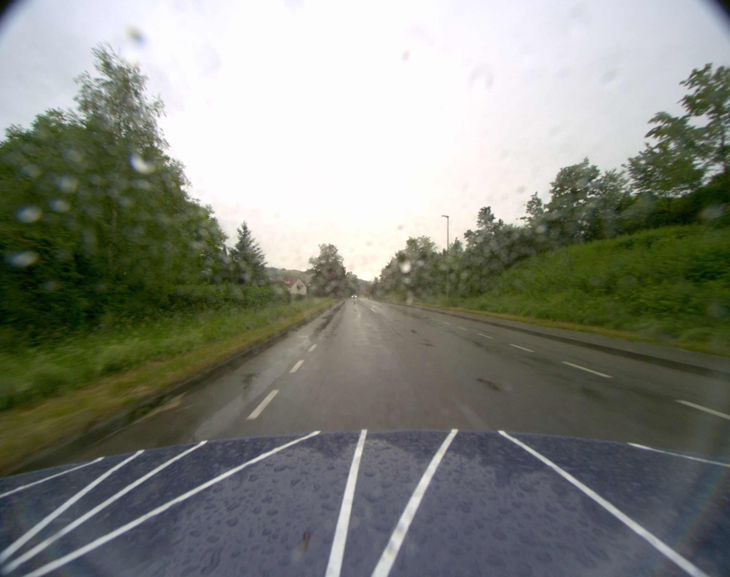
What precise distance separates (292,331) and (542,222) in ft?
74.9

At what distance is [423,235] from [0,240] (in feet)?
142

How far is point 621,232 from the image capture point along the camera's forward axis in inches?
817

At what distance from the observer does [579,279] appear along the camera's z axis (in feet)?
41.0

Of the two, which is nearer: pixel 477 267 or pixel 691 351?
pixel 691 351

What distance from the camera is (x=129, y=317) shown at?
9117 mm

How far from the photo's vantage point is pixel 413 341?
355 inches

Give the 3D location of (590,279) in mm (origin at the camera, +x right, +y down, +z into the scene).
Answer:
(10237, -368, 12184)

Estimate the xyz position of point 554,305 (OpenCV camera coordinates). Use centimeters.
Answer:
(850, 77, 1201)

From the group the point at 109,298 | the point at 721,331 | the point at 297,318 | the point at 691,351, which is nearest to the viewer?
the point at 691,351

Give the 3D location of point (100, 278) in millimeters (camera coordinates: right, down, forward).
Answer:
(-7915, -294, 8000)

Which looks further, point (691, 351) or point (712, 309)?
point (712, 309)

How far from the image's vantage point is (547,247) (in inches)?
895

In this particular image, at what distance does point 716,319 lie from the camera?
6757 mm

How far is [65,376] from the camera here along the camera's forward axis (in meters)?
4.23

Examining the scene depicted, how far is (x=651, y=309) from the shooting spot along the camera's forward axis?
8.10 m

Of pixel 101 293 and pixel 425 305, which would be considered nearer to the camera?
pixel 101 293

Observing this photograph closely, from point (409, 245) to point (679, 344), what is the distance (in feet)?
130

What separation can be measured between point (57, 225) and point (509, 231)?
26.5 meters

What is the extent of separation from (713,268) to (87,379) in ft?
50.0

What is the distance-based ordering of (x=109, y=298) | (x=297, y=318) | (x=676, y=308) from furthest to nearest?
1. (x=297, y=318)
2. (x=109, y=298)
3. (x=676, y=308)

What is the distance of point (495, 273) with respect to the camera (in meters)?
22.4

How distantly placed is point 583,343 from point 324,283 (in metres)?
57.9
